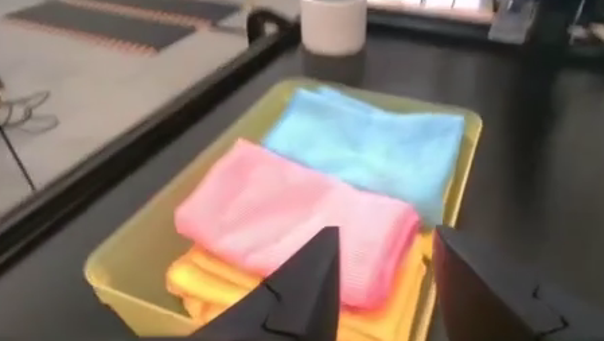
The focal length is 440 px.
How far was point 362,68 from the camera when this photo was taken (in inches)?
22.59

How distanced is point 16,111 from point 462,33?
2419 mm

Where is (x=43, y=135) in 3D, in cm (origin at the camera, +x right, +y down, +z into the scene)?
(-121.1, -16.5, 218.8)

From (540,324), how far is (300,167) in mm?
266

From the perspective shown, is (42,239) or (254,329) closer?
(254,329)

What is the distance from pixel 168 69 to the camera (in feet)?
8.872

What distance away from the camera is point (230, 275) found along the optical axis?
0.289 meters

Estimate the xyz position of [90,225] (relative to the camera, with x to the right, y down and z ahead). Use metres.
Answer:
(-0.172, 0.045, 0.376)

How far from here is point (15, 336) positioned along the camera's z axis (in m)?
0.303

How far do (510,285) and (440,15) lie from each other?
70.8 cm

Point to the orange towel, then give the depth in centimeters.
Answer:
(373, 322), 25.0 centimeters

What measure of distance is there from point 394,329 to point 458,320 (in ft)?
0.585

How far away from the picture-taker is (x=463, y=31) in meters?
0.642

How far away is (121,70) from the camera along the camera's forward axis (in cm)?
271.0

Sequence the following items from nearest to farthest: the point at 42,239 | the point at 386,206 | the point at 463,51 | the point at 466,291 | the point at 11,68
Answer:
the point at 466,291 < the point at 386,206 < the point at 42,239 < the point at 463,51 < the point at 11,68

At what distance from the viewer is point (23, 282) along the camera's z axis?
1.103 feet

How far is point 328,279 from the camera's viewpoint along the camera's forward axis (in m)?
0.079

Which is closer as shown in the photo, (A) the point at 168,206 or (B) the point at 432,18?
(A) the point at 168,206
